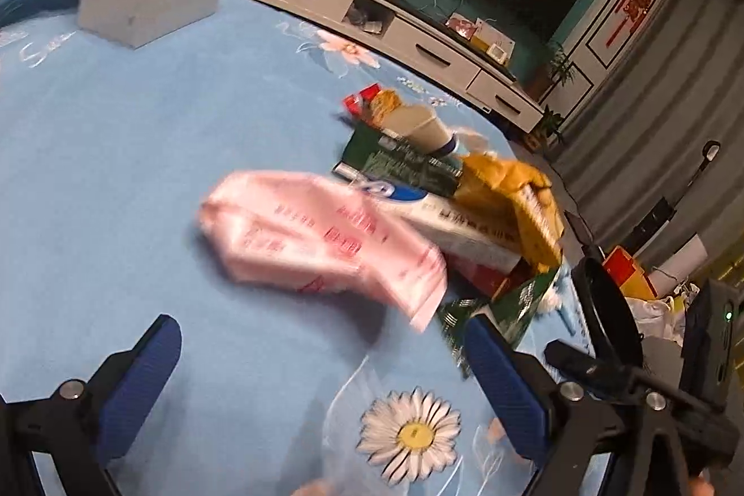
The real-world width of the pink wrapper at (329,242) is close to 62 millimetres.
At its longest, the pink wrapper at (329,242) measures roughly 134 millimetres.
